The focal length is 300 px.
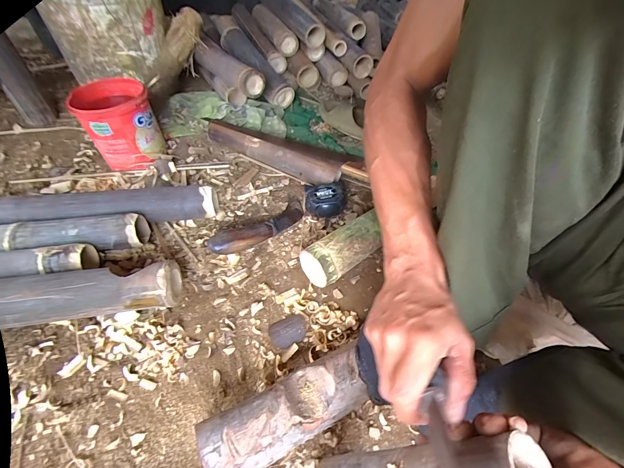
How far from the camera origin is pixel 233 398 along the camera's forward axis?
404 mm

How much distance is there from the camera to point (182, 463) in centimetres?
35.6

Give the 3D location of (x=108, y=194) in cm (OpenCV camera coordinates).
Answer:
(-35.6, -6.9, 52.6)

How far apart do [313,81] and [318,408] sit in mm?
898

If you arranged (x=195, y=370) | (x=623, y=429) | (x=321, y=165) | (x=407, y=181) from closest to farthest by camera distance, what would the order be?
(x=623, y=429)
(x=407, y=181)
(x=195, y=370)
(x=321, y=165)

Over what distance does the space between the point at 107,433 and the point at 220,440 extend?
157 millimetres

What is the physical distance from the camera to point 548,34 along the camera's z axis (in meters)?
0.145

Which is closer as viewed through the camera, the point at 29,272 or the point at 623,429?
the point at 623,429

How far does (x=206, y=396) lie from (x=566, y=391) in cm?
40.1

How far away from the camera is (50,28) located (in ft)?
2.163

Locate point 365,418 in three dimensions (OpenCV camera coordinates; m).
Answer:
(0.071, 0.246, 0.400)

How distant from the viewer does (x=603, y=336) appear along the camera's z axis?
33.0cm

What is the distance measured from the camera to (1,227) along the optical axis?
0.481m

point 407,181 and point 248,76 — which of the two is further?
point 248,76

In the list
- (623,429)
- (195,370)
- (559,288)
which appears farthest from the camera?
(195,370)

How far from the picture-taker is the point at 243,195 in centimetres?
65.0

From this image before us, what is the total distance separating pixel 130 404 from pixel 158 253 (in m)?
0.240

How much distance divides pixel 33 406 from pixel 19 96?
0.698 m

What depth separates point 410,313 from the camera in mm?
252

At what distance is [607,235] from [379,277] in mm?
323

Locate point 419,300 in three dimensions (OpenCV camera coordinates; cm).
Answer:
(9.3, 5.7, 25.9)

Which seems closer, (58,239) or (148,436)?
(148,436)

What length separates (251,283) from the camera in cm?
51.4
